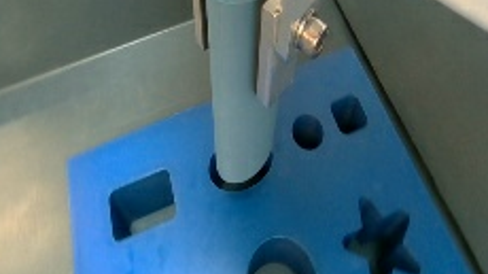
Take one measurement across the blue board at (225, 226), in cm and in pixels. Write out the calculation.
Actual span ≈ 24.2 cm
Edge pixels: (73, 229), (444, 222)
Span in the image = √((444 - 73)² + (229 - 222)²) = 371 px
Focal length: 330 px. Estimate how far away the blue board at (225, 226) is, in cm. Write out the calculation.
Depth = focal length × actual span / span in the image = 330 × 24.2 / 371 = 21.5 cm
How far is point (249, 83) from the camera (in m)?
0.14
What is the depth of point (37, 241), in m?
0.27
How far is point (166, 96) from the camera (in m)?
0.32
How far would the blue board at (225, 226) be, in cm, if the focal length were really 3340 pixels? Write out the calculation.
Depth = focal length × actual span / span in the image = 3340 × 24.2 / 371 = 217.9 cm
